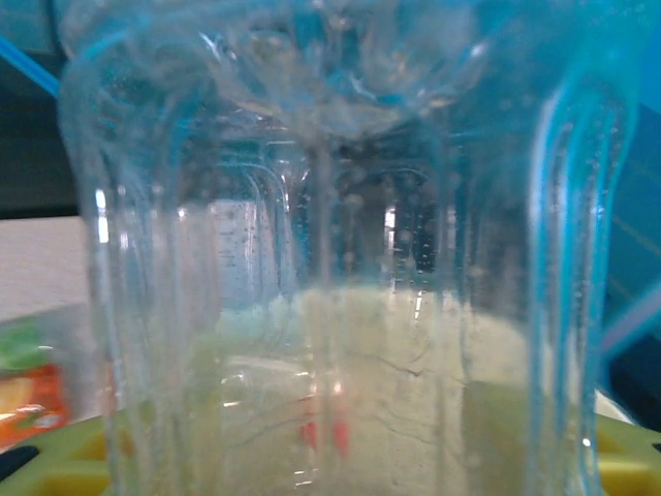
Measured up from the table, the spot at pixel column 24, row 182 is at 5.4 centimetres.
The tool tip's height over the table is 36.5 centimetres.
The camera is 44.9 centimetres above the table.
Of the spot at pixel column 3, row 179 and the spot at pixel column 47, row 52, the spot at pixel column 3, row 179 is lower.
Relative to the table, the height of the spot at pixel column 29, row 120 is 14.4 centimetres.
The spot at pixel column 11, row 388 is 6.2 centimetres above the table.
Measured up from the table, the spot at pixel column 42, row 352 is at 4.8 centimetres.
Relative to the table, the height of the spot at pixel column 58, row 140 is 11.7 centimetres.
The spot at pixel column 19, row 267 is 0.0 centimetres above the table.
